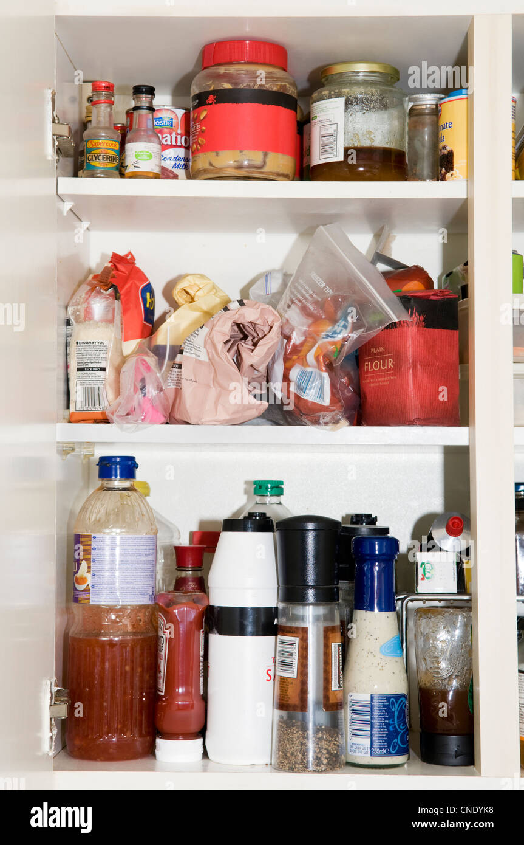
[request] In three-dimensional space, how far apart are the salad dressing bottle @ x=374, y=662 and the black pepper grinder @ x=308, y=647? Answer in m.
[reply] Straight line: 0.06 meters.
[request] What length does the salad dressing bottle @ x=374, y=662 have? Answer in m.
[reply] My estimate is 0.20 meters.
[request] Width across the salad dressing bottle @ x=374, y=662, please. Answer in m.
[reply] 0.05 meters, roughly.
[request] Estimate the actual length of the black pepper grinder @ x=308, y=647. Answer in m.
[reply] 0.22 meters or so.
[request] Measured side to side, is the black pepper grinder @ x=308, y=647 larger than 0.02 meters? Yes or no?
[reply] yes
